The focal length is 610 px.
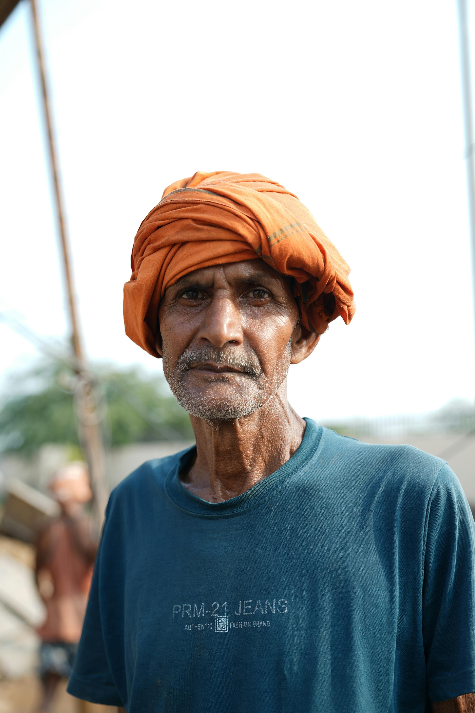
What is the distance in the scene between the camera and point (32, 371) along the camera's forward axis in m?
32.4

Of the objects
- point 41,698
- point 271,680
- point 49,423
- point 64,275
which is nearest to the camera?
point 271,680

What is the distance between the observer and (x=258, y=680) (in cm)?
140

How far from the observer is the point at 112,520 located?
187 cm

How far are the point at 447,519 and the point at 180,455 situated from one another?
818 mm

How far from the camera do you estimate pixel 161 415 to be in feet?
109

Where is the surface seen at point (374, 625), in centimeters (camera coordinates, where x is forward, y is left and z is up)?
(139, -31, -61)

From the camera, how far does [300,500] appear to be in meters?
1.53

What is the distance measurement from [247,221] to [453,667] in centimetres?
114

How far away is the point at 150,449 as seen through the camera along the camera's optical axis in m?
26.5

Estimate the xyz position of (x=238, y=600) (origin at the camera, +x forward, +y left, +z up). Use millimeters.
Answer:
(1469, -2, -590)

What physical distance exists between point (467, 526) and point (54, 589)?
5088mm

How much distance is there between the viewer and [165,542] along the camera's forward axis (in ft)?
5.39

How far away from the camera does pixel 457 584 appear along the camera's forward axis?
1388 mm

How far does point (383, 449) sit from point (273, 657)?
57cm

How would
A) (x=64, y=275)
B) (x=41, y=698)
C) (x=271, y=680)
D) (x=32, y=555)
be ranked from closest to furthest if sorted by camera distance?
(x=271, y=680), (x=64, y=275), (x=41, y=698), (x=32, y=555)

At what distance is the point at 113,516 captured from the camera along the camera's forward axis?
1878mm

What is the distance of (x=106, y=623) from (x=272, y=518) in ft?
2.19

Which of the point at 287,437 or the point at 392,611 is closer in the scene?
the point at 392,611

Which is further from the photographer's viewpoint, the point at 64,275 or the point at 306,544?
the point at 64,275

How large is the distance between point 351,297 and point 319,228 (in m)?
0.23

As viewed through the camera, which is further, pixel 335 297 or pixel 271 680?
pixel 335 297

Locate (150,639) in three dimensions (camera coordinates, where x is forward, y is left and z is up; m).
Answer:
(1.55, 0.22, -0.72)
